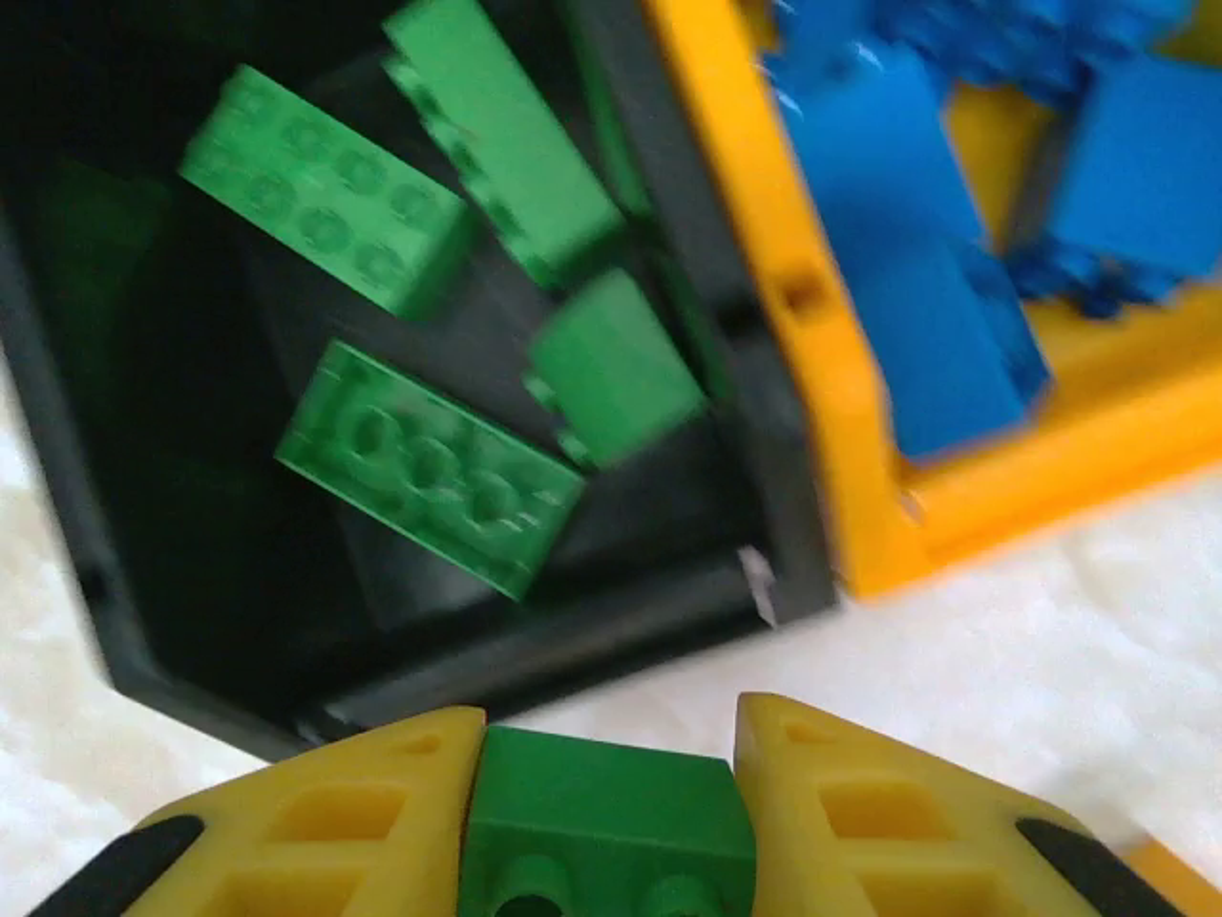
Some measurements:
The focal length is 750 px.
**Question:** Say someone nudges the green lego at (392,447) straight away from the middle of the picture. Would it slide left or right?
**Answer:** left

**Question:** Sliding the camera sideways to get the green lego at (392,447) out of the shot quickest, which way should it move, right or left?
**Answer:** right

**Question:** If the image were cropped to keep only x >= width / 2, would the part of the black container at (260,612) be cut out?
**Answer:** yes

